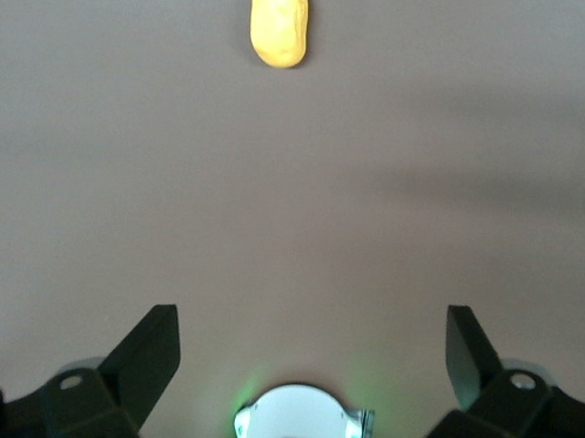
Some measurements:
Lateral offset, tool tip to the potato?

0.054 m to the left to line up with the potato.

What's the approach distance from the fingertips to the potato?

0.314 m more.

wrist camera vertical offset from the gripper's centerline to the potato

Around 0.181 m up, I think.

